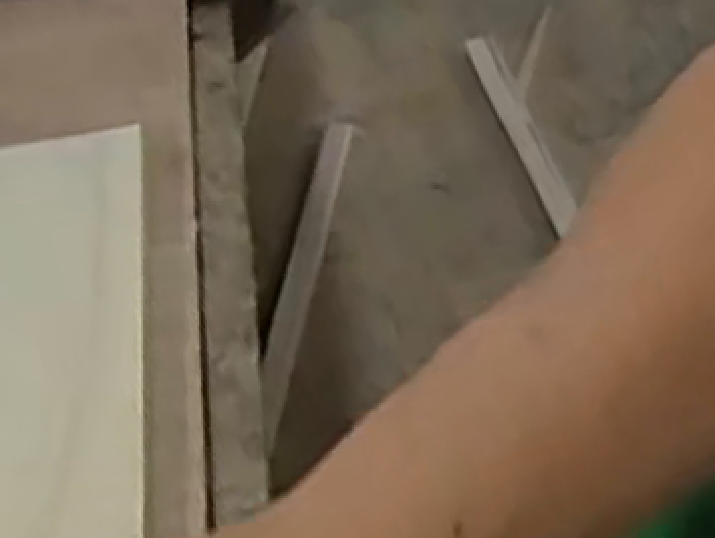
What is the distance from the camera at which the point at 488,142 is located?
143.0cm

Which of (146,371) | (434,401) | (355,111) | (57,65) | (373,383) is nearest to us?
(434,401)

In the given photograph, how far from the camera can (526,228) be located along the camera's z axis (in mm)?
1373

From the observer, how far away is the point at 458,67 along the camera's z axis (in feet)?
5.339

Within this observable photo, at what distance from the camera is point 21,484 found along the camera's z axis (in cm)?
39.6

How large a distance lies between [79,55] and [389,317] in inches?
33.26

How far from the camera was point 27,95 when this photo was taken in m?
0.499

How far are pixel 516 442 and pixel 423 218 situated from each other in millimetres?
1121

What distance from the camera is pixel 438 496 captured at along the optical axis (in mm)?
258

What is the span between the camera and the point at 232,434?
0.405m

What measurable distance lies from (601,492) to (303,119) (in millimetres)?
1203

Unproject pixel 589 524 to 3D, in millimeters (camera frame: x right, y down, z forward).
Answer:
(43, 48, 274)

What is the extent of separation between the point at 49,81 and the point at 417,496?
0.941ft

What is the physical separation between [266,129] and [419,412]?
46.82 inches

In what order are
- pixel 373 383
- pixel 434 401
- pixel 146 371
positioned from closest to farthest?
1. pixel 434 401
2. pixel 146 371
3. pixel 373 383

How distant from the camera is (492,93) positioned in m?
1.462

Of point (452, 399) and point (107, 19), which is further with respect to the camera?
point (107, 19)

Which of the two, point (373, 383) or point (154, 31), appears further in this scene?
point (373, 383)

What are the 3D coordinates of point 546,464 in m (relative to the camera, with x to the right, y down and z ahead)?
(0.034, 0.035, 0.265)

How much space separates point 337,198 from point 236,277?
96.4cm

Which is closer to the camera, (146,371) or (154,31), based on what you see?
(146,371)

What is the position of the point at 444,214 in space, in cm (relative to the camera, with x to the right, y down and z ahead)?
(8.2, -5.2, 138.5)

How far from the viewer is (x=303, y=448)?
1257 millimetres
